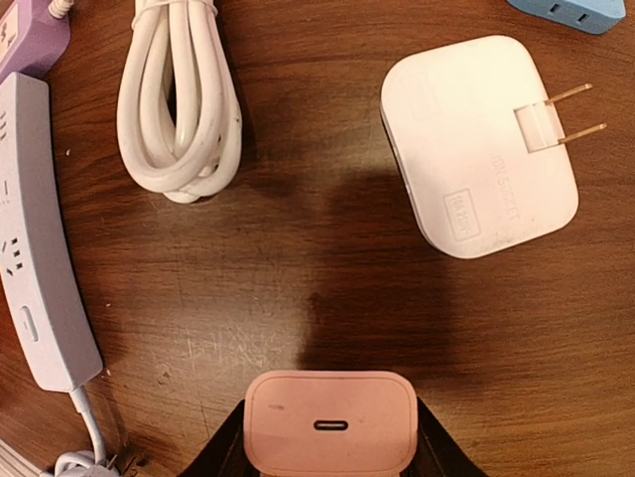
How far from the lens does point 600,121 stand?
0.306ft

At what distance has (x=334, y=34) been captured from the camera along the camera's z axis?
0.360 ft

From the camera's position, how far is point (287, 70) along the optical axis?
0.375 feet

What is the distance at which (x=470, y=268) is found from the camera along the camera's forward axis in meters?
0.11

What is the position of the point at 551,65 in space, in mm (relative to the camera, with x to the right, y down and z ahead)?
(86, -64, 95)

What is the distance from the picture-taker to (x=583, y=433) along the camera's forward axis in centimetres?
10.4

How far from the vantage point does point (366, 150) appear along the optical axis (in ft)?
0.37

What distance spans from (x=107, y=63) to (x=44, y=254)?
10.0 cm

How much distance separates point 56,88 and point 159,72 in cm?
10.9

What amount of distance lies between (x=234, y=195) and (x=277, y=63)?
0.05 meters

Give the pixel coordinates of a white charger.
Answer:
(479,144)

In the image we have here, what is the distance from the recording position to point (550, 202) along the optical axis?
0.09m

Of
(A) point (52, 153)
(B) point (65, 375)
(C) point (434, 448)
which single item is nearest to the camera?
(C) point (434, 448)

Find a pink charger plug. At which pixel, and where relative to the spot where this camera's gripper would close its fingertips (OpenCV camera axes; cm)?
[330,422], offset (0.0, -1.0, -2.0)

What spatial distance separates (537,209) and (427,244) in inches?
1.55

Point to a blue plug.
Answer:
(575, 12)

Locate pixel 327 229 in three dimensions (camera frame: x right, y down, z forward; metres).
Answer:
(0.002, -0.002, 0.118)

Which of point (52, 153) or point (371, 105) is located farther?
point (52, 153)

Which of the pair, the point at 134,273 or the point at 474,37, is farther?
the point at 134,273

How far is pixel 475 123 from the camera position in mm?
89
